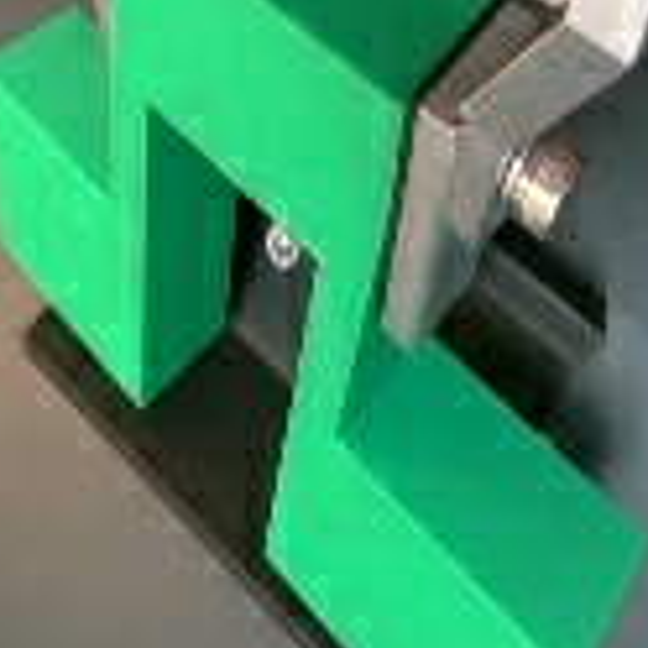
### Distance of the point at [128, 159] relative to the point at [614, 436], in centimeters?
12.6

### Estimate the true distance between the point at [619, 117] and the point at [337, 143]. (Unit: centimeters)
10.3

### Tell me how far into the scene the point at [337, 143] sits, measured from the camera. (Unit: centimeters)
12.2

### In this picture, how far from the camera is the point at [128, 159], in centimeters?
16.2

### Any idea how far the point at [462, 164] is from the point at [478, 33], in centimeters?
2.6

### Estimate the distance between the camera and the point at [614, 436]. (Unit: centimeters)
20.6

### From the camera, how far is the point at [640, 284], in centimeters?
20.1

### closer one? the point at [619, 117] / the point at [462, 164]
point at [462, 164]

